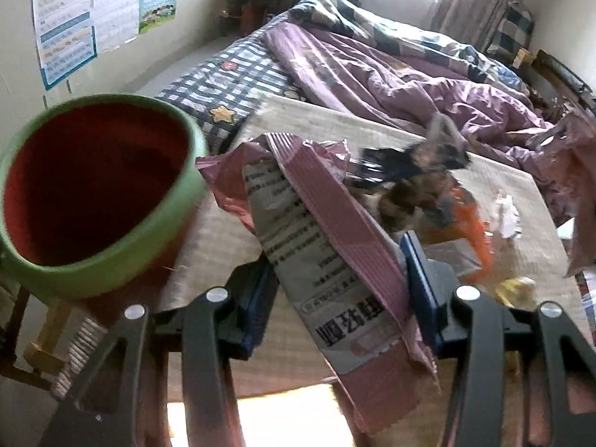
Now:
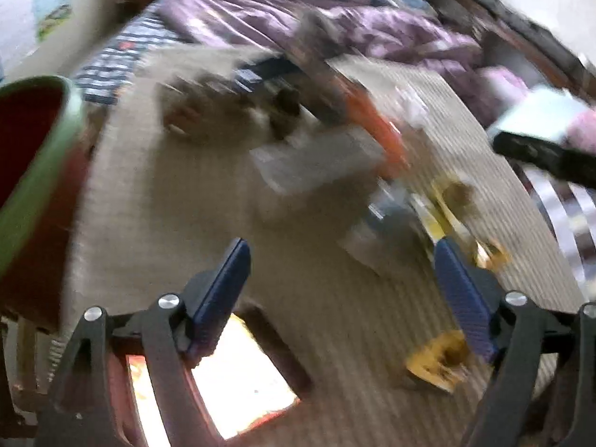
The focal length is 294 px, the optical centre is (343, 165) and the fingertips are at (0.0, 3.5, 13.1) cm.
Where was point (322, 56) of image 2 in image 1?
[443, 164]
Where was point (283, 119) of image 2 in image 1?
[396, 212]
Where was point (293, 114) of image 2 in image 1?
[407, 211]
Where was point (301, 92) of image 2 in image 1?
[417, 192]
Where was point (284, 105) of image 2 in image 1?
[402, 205]
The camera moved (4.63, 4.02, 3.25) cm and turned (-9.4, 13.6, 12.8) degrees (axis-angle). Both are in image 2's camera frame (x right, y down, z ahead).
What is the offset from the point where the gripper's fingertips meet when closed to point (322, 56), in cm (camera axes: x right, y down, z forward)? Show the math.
Match in image 1: (443, 164)
Lens distortion: too large to triangulate
Depth by eye ~ 27.8 cm
Right of the camera ~ -2.1 cm
Down from the camera ~ -10.8 cm
Offset = (right, down, depth) - fingertips = (-2.1, -10.8, 27.8) - (0.0, 3.5, 13.1) = (-2.1, -14.3, 14.7) cm
Would the fingertips close on that exact spot? no
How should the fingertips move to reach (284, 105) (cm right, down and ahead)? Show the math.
Match in image 1: (402, 205)
Lens distortion: too large to triangulate
Depth by eye ~ 27.4 cm
Right of the camera ~ -5.7 cm
Down from the camera ~ -5.7 cm
Offset = (right, down, depth) - fingertips = (-5.7, -5.7, 27.4) - (0.0, 3.5, 13.1) = (-5.7, -9.2, 14.3) cm
Would the fingertips close on that exact spot? no
